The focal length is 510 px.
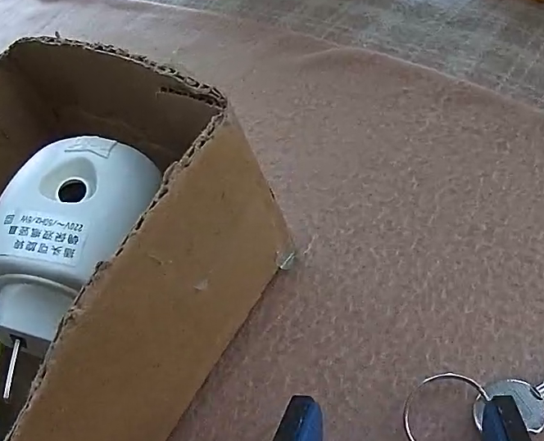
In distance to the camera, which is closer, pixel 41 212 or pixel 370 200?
pixel 41 212

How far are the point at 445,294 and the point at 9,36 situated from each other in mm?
413

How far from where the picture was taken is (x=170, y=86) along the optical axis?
0.138m

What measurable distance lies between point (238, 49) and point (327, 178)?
0.338ft

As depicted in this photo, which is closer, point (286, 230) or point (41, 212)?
point (41, 212)

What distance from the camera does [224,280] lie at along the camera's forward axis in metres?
0.136

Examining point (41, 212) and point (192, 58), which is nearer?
point (41, 212)

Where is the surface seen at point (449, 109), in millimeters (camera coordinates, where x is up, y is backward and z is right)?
(44, -184, 67)

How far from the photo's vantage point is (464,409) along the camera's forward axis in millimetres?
123

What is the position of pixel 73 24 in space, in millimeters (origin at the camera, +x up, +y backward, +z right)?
(145, -336, -154)

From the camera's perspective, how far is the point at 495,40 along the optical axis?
8.04 inches

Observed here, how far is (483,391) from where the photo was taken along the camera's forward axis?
123 mm

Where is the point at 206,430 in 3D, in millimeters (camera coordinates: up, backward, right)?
(-62, -142, -22)

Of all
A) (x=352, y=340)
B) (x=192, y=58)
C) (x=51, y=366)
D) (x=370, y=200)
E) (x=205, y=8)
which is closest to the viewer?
(x=51, y=366)

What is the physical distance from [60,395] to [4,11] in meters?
0.477

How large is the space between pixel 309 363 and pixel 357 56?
138mm

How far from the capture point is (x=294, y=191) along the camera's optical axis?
0.182 meters

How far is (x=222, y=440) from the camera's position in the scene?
5.47 inches

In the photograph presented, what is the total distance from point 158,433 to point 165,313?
41mm

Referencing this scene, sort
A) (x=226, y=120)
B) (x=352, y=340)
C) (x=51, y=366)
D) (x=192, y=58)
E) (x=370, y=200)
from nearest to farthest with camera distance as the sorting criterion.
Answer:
1. (x=51, y=366)
2. (x=226, y=120)
3. (x=352, y=340)
4. (x=370, y=200)
5. (x=192, y=58)

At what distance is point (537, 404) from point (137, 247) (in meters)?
0.108

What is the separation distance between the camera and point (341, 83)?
0.208m

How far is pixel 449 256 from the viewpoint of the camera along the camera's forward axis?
150mm
